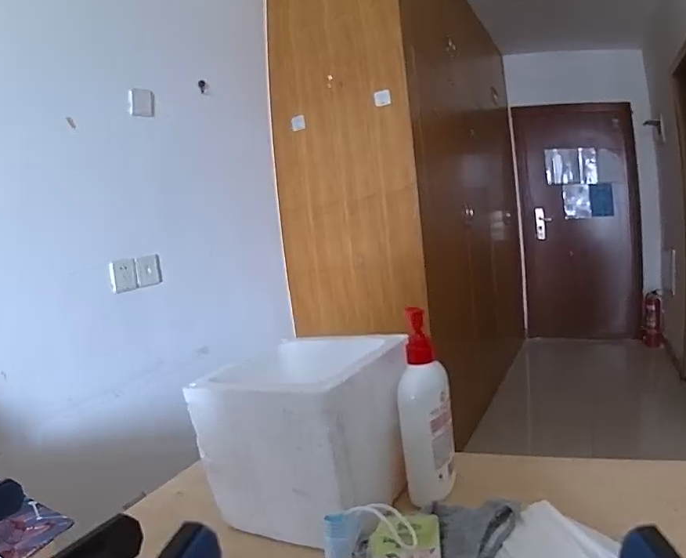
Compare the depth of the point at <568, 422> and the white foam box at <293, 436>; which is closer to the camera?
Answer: white foam box at <293, 436>
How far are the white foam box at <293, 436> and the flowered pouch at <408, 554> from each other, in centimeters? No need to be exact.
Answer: 13
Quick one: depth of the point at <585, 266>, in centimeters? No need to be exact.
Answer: 358
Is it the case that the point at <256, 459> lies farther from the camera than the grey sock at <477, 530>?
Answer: Yes
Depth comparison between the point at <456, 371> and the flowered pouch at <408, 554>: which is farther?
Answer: point at <456, 371>
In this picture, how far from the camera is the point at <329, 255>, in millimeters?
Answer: 1856
